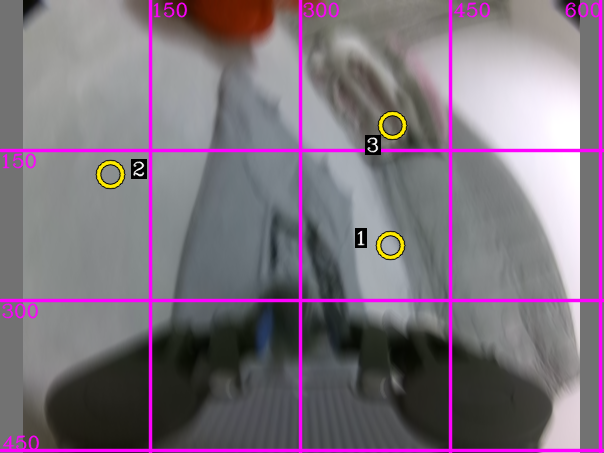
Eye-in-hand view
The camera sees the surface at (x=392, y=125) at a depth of 93.3 cm.
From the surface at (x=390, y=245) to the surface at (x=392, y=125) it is 53.8 cm.
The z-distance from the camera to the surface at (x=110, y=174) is 11.1 cm.
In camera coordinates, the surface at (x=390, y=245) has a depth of 73.2 cm.
